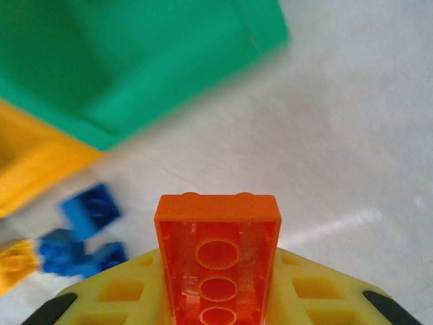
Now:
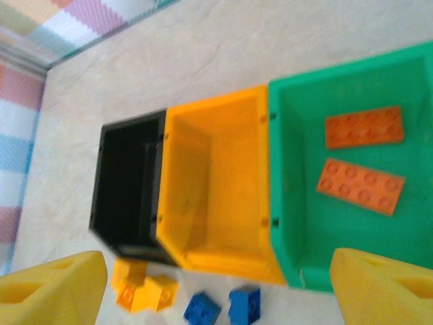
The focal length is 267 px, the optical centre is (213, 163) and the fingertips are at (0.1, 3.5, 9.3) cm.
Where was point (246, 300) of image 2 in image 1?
[78, 203]
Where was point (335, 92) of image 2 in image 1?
out of view
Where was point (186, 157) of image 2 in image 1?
out of view
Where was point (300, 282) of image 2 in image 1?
[103, 135]
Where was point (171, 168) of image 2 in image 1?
out of view
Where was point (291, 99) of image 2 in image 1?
out of view
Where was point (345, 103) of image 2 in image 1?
out of view
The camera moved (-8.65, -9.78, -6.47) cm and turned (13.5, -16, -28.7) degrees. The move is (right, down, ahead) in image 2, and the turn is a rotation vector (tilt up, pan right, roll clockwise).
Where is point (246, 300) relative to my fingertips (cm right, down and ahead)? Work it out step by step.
Match in image 1: (78, 203)
Lens distortion: small
With the camera's turn undone = (78, 203) rotated by (-13.5, 16, 28.7) degrees = (139, 211)
Parallax in x = 139 − 246 = -107 px
Pixels from centre = 139 − 213 = -74 px
Depth = (focal length × move right − pixels from centre × move ahead) ÷ parallax = (267 × (-8.65) − (-74) × (-6.47)) ÷ (-107) = (-2309.55 − 478.78) ÷ (-107) = -2788.33 ÷ (-107) = 26.1 cm
Right of the camera = (x − centre x) × depth ÷ focal length = (246 − 213) × 26.1 ÷ 267 = 3.2 cm
Down from the camera = (y − centre y) × depth ÷ focal length = (300 − 163) × 26.1 ÷ 267 = 13.4 cm
Offset = (right, down, depth) − fingertips = (3.2, 13.4, 26.1) − (0.1, 3.5, 9.3) = (3.1, 9.9, 16.8) cm
If I closed now, would that point be between the fingertips? no
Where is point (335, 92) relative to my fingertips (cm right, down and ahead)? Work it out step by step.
Match in image 1: out of view, so can't triangulate
Depth by eye ≈ 22.7 cm
Right of the camera = (x − centre x) × depth ÷ focal length = (335 − 213) × 22.7 ÷ 267 = 10.4 cm
Down from the camera = (y − centre y) × depth ÷ focal length = (92 − 163) × 22.7 ÷ 267 = -6.0 cm
Offset = (right, down, depth) − fingertips = (10.4, -6.0, 22.7) − (0.1, 3.5, 9.3) = (10.3, -9.5, 13.4) cm
If I closed now, would that point be between the fingertips? no
